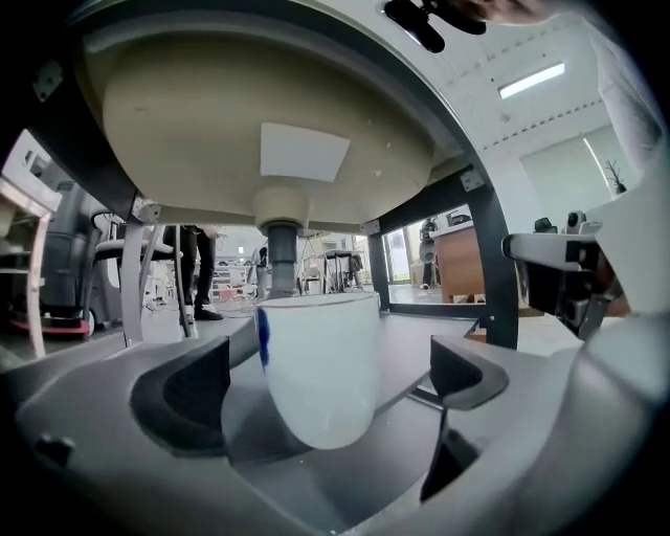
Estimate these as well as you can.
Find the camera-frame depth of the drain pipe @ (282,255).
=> 7.3 inches
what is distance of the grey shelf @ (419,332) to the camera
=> 10.1 inches
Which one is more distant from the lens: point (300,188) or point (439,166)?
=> point (439,166)
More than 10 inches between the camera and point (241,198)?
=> no
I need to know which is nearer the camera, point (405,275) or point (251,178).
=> point (251,178)
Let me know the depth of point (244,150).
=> 4.8 inches
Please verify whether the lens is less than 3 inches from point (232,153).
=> no
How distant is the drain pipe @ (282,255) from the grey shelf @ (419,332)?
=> 10.5 inches
